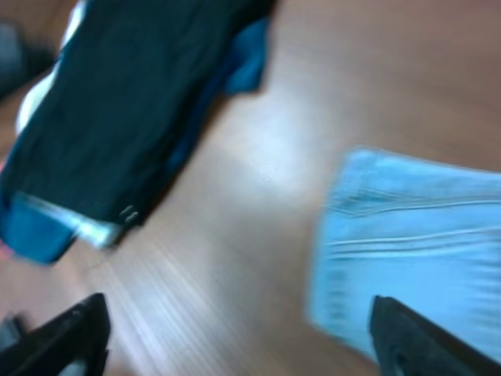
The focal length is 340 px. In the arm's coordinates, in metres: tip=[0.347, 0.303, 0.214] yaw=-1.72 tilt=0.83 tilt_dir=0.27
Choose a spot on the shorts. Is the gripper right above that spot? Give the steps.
Shorts: at (459, 260)
Where the gripper would land: (352, 301)
Gap right in the image ≈ 0.083 m
Gap up in the image ≈ 0.032 m
Image right, in the arm's axes = (cos(yaw), sin(yaw)) = (cos(-1.72), sin(-1.72)) = (-0.149, -0.989)
Image up, in the arm's axes = (-sin(yaw), cos(yaw)) = (0.989, -0.149)
Move = gap right × image right + gap up × image up = 0.083 × (-0.149, -0.989) + 0.032 × (0.989, -0.149) = (0.019, -0.087) m
Goal = tip + move = (0.347, 0.303) + (0.019, -0.087) = (0.366, 0.216) m
Length of the move = √(0.019² + (-0.087)²) = 0.089 m
Lined up (within 0.02 m)? 0.089 ≥ 0.02, so no
